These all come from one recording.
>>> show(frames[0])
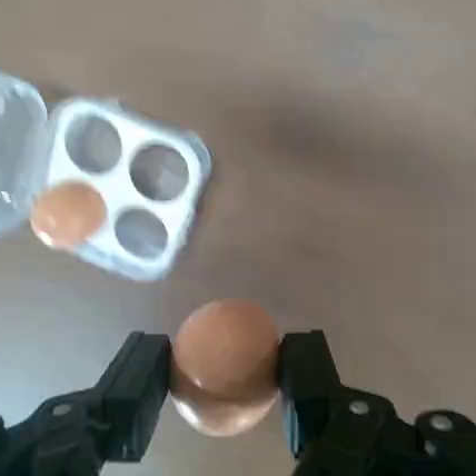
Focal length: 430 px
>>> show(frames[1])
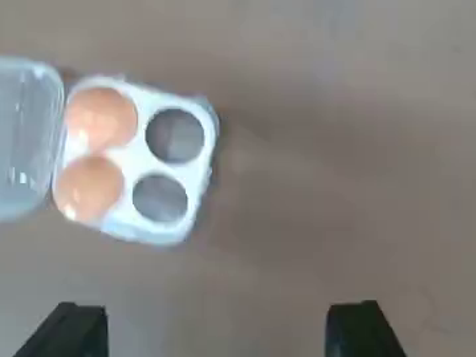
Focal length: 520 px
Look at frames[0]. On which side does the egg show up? Left.
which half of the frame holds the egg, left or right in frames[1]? Left.
